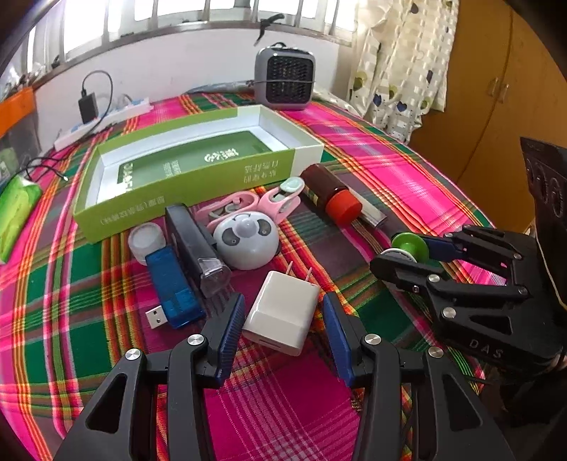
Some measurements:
How much jaw opening does the white charger @ (278, 322) require?
A: 2.0 cm B: 3.1 cm C: 1.3 cm
-> B
Tell me the distance between the camera and the white charger @ (278, 322).
A: 10.5 cm B: 1.6 cm C: 3.0 cm D: 5.7 cm
-> A
what is distance of the white power strip @ (140, 106) to the camera
A: 33.3 cm B: 65.6 cm
-> A
